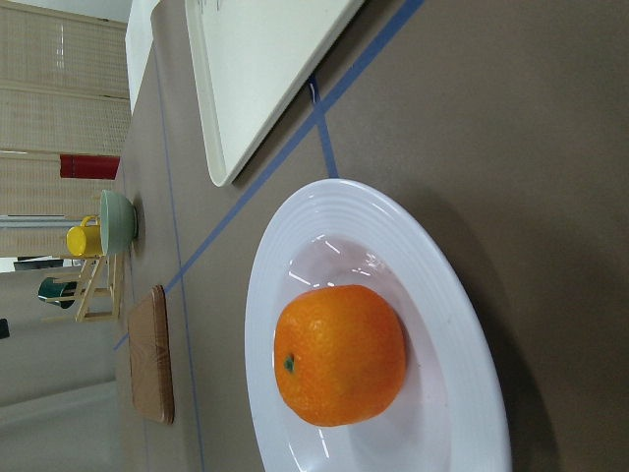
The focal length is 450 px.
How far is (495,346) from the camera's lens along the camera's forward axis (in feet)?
0.63

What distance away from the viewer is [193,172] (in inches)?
22.42

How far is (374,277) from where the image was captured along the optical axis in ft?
0.79

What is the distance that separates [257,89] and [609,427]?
33.7 centimetres

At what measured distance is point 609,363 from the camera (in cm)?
15.4

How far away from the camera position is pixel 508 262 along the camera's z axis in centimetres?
18.7

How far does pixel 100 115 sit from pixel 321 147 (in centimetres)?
209.1

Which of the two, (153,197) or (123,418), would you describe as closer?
(153,197)

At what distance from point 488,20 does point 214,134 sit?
336 mm

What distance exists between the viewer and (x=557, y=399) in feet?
0.56

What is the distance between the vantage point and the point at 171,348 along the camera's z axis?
2.291 feet

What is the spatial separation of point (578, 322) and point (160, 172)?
0.67 m

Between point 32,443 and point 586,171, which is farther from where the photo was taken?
point 32,443

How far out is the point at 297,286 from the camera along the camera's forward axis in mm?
294

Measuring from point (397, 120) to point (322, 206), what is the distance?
0.06 meters

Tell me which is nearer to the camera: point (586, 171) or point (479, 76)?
point (586, 171)

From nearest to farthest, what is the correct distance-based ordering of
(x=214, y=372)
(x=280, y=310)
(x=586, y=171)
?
1. (x=586, y=171)
2. (x=280, y=310)
3. (x=214, y=372)

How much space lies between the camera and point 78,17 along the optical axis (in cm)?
219.5

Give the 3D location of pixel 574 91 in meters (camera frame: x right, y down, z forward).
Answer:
(0.092, -0.051, 0.161)

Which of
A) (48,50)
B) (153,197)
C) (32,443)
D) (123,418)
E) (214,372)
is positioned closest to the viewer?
(214,372)

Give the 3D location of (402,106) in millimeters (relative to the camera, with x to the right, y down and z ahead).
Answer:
(45, -67, 238)

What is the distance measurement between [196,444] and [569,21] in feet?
2.01

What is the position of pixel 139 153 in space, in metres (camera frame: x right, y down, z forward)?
(-0.342, -0.156, 0.881)
